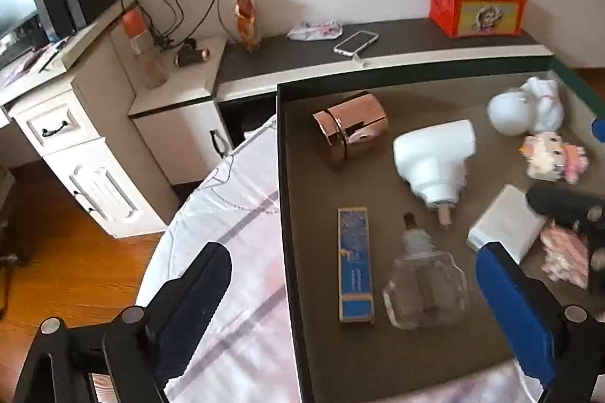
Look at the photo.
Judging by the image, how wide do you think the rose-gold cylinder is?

Around 5.0 centimeters.

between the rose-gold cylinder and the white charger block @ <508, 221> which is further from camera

The rose-gold cylinder.

